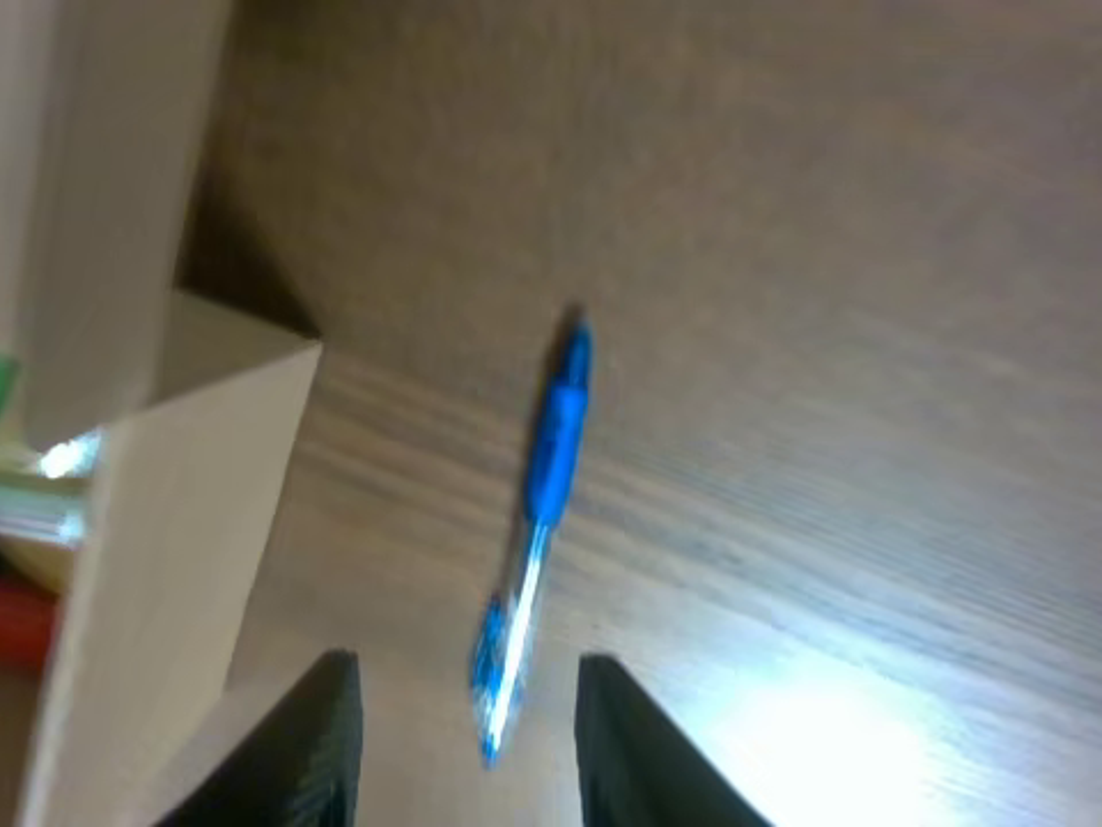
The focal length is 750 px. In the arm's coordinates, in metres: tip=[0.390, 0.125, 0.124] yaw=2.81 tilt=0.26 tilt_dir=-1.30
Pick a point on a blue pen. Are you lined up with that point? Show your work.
Blue pen: pixel (547, 469)
Going straight down, the gripper lands at: (537, 442)
Offset right in the image ≈ 0.004 m
Offset up in the image ≈ -0.007 m
Image right, in the arm's axes = (cos(yaw), sin(yaw)) = (cos(2.81), sin(2.81)) = (-0.946, 0.326)
Image up, in the arm's axes = (-sin(yaw), cos(yaw)) = (-0.326, -0.946)
Move = offset right × image right + offset up × image up = 0.004 × (-0.946, 0.326) + (-0.007) × (-0.326, -0.946) = (-0.002, 0.008) m
New position = tip + move = (0.390, 0.125) + (-0.002, 0.008) = (0.388, 0.133) m
Distance to move = √((-0.002)² + 0.008²) = 0.008 m
Lined up (within 0.02 m)? 0.008 < 0.02, so yes
